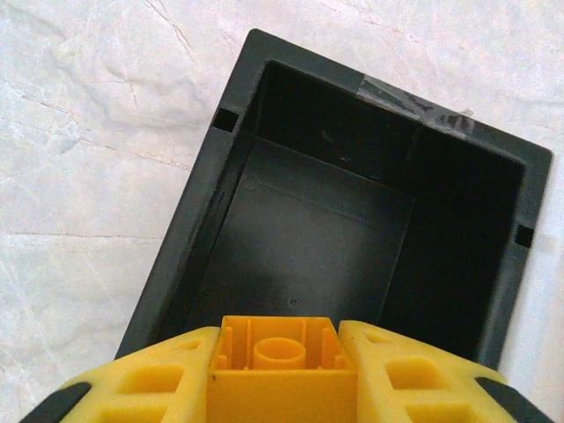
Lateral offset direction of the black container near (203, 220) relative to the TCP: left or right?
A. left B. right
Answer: A
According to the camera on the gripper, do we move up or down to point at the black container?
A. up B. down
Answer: A
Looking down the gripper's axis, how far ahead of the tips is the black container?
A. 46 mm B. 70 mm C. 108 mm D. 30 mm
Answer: D
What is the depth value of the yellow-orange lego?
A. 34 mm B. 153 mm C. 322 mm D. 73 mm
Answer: D
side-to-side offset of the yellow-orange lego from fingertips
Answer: 1 mm left
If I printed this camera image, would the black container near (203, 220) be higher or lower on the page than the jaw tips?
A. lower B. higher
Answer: B
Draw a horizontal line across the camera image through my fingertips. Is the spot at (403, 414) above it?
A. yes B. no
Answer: B
